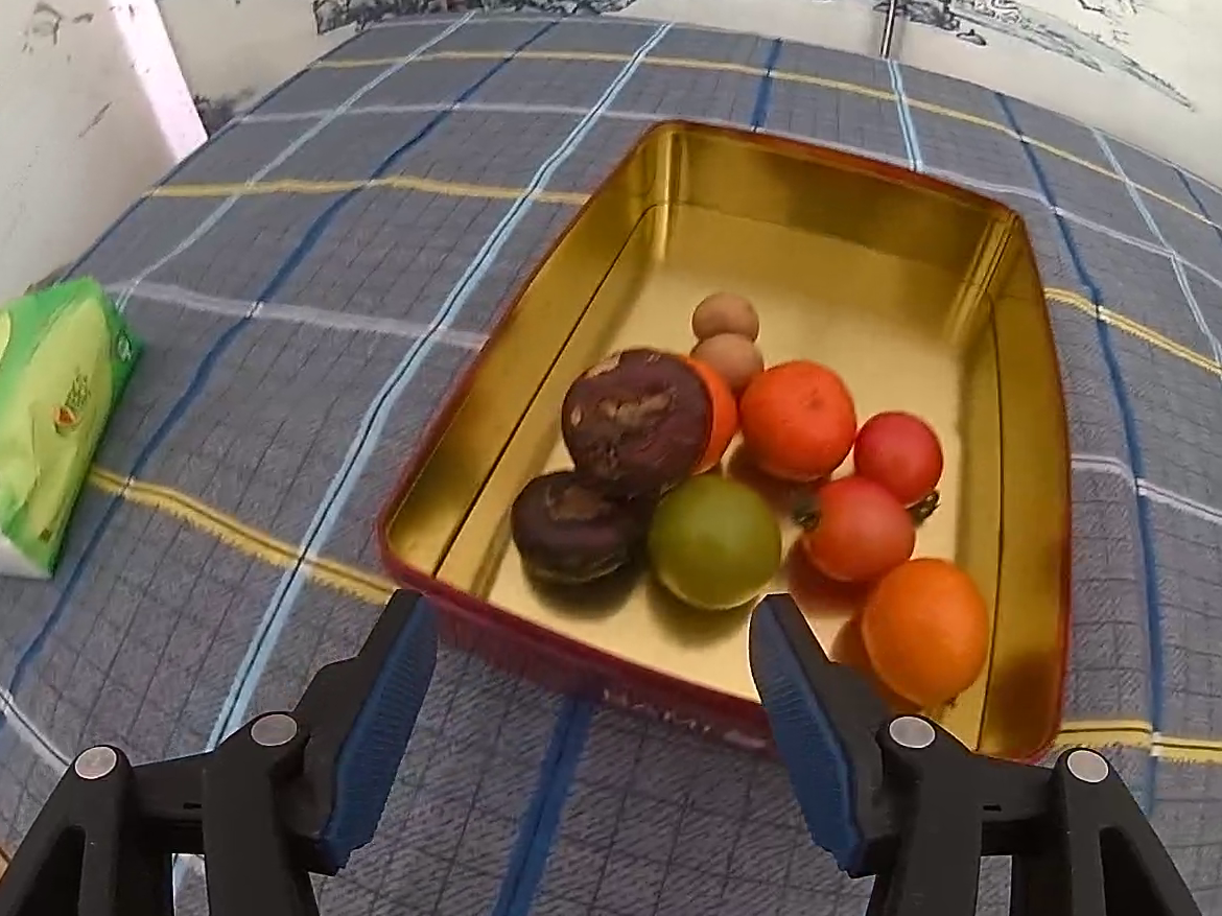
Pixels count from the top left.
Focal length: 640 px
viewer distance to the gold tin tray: 27.1 cm.
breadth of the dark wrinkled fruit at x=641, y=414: 4.1 cm.
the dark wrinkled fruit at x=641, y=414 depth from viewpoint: 16.5 cm.
